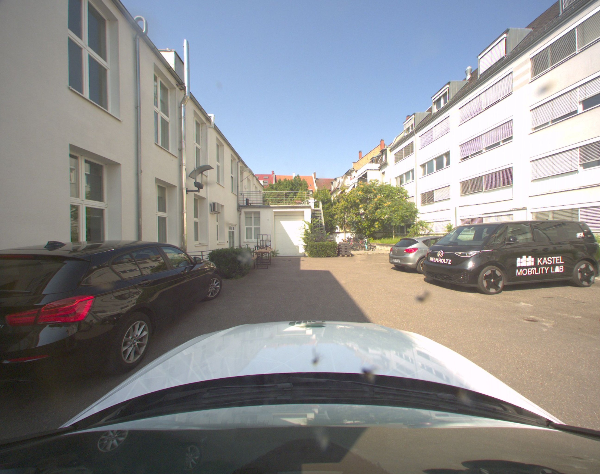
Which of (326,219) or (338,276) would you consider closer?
(338,276)

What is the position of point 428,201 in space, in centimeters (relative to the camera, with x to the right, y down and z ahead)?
(1274, -352, 2304)

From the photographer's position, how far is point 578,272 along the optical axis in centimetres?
623

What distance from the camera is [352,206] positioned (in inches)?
1049

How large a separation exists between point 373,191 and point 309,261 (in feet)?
47.6

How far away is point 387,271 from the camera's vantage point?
947cm

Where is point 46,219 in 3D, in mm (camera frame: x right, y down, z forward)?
(-5049, -302, 4394)

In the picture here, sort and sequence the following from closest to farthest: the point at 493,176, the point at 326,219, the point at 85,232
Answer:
the point at 85,232 < the point at 493,176 < the point at 326,219

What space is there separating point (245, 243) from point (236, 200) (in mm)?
3374

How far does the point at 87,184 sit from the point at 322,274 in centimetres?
748

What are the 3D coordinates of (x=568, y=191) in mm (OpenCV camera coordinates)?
(13921, -2274, 11829)

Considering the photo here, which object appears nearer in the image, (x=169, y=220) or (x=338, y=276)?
(x=338, y=276)

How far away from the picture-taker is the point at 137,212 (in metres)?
6.84

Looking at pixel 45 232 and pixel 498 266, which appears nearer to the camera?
pixel 45 232

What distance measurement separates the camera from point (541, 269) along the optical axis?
603 cm

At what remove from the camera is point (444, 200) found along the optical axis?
2081cm

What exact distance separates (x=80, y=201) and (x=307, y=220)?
1372cm

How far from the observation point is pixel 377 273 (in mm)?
8885

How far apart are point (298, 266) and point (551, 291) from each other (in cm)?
849

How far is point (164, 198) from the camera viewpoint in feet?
29.9

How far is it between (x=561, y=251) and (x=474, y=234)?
204 centimetres

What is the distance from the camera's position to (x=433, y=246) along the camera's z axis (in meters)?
7.13

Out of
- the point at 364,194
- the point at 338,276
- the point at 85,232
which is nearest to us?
the point at 85,232
